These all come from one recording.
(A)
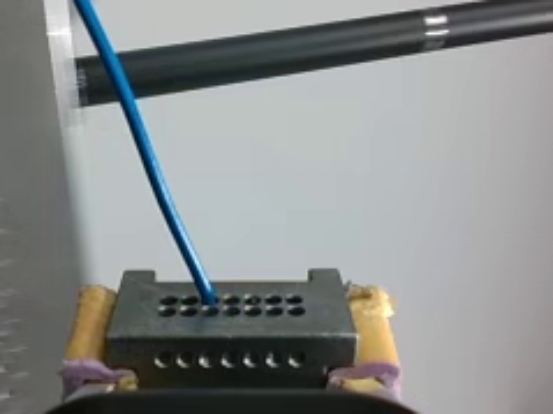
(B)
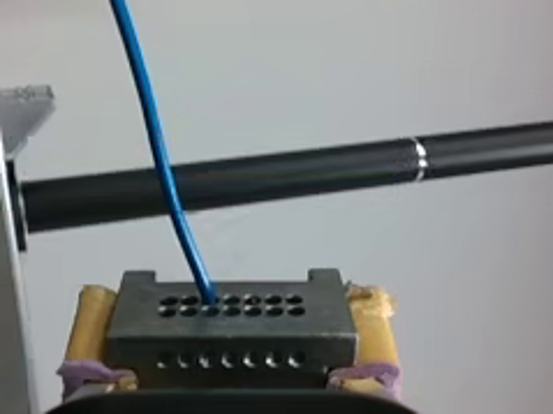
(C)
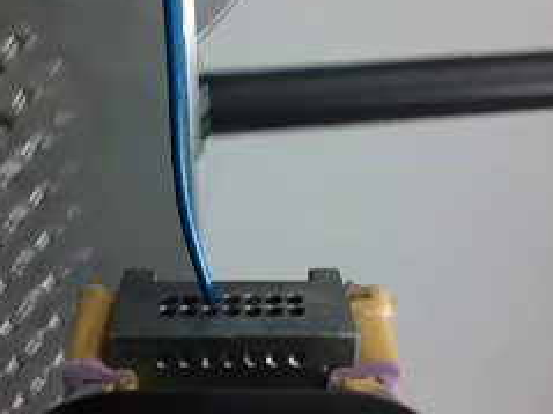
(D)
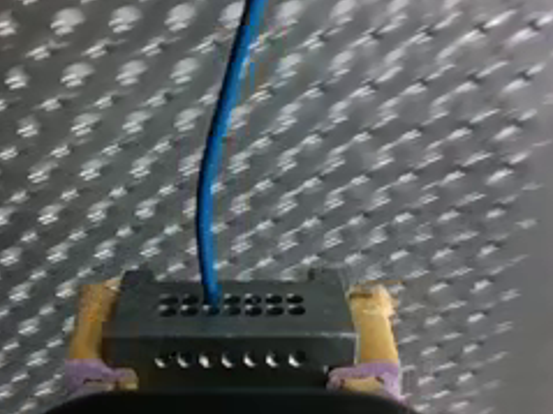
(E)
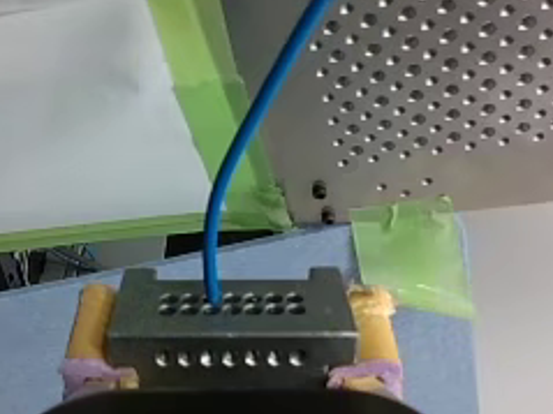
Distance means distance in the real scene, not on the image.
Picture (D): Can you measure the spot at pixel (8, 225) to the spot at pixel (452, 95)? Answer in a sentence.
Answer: The direct distance between the spot at pixel (8, 225) and the spot at pixel (452, 95) works out to 18.4 cm.
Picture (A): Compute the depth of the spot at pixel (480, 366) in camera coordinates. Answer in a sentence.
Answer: In camera coordinates, the spot at pixel (480, 366) has a depth of 160.7 cm.
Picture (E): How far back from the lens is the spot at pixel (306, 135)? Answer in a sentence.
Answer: The camera's distance to the spot at pixel (306, 135) comes out to 44.1 cm.
